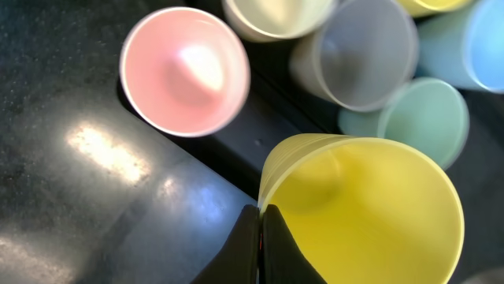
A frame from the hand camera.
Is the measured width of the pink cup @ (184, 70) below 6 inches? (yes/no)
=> Yes
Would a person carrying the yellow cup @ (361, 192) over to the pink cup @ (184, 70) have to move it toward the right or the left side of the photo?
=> Left
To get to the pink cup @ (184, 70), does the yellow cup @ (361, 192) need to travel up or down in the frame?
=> Up
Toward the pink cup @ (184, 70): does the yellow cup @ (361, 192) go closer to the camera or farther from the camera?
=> Farther
